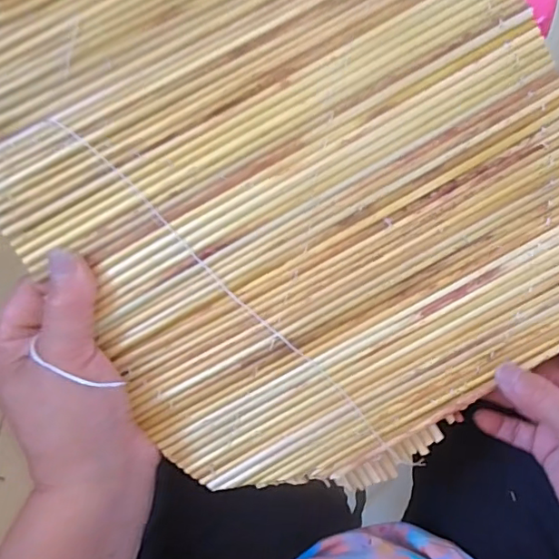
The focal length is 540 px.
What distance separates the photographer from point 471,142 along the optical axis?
292 millimetres

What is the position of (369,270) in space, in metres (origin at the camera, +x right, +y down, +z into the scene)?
(0.051, -0.003, 0.297)

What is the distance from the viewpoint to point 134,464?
29.2 centimetres

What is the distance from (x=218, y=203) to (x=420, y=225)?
104 mm

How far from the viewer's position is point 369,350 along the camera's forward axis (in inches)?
11.63

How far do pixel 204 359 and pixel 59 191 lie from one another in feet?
0.339

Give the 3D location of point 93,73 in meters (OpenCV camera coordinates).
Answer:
(-0.079, -0.091, 0.312)

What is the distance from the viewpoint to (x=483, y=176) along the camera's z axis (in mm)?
291

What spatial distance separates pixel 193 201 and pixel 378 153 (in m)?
0.097

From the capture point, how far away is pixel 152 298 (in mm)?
308

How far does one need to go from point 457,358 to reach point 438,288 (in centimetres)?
4.1

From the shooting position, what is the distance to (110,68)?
1.023ft

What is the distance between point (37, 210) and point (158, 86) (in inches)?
3.30

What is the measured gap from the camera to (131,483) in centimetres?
28.9

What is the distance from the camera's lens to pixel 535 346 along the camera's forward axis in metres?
0.281

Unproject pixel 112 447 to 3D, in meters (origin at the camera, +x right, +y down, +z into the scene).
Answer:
(-0.078, 0.085, 0.284)

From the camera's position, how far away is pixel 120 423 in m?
0.290

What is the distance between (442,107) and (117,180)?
0.167 m
